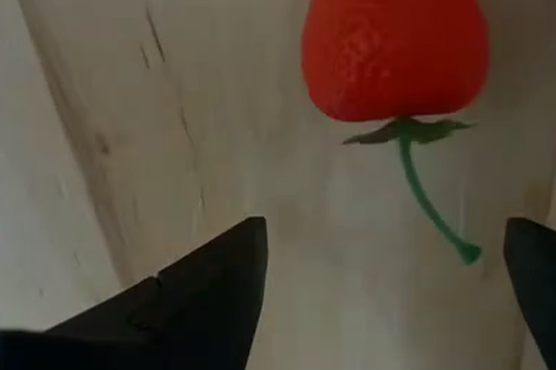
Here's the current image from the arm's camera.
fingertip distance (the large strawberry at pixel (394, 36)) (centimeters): 4.9
